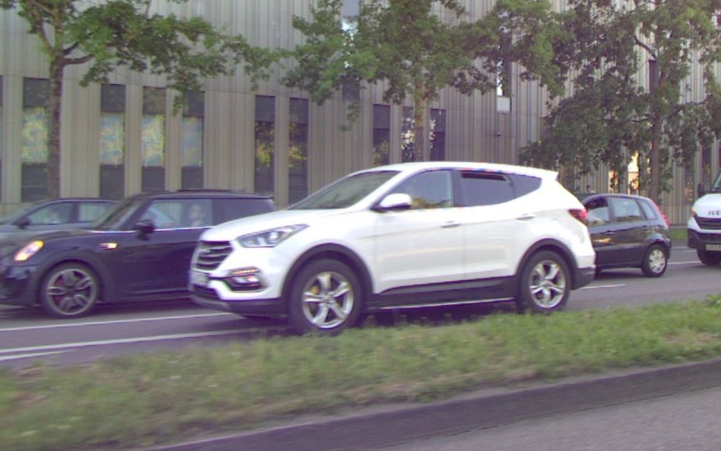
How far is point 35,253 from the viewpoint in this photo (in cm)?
895

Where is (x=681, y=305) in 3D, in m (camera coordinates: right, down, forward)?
(3.12, 0.74, 7.63)

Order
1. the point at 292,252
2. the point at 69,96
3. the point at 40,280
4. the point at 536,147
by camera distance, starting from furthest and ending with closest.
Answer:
the point at 536,147 → the point at 69,96 → the point at 40,280 → the point at 292,252

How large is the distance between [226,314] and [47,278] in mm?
2163

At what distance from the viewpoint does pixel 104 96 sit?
83.0 ft

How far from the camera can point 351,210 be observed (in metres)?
7.54

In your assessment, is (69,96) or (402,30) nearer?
(402,30)

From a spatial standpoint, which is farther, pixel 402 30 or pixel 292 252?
pixel 402 30

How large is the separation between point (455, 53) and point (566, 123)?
5089 millimetres

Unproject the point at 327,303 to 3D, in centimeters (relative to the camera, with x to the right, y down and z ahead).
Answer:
(-30, 69, 741)

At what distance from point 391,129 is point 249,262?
77.4ft

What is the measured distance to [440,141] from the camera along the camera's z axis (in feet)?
103

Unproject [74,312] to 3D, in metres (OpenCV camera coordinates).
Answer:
(-3.18, 0.92, 8.97)

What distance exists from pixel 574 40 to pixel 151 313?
20943 millimetres

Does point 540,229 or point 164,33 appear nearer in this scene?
point 540,229

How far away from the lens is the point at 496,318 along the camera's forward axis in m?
6.59

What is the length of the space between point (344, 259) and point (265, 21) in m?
21.7

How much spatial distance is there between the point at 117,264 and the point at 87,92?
17121 mm

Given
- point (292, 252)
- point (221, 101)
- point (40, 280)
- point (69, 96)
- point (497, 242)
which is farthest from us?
point (221, 101)

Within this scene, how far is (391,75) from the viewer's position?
26244mm

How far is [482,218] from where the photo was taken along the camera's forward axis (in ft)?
27.2

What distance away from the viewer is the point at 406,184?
27.6 ft

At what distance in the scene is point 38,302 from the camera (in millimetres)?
9906
